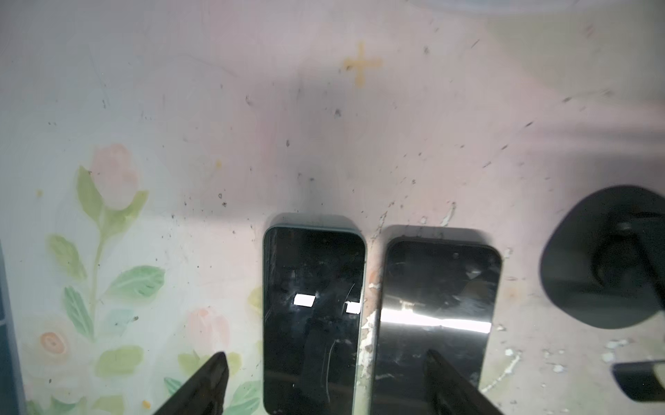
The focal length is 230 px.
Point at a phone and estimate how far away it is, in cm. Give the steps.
Pixel: (312, 260)
Edge pixels: (264, 320), (359, 320)
Size in the image = 359 − 264 = 95 px
Real size ≈ 7.0 cm
Distance from the camera = focal length × real size / size in the image = 230 × 7.0 / 95 = 16.9 cm
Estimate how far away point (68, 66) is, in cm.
16.9
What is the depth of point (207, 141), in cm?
16.6
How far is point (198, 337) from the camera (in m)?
0.191
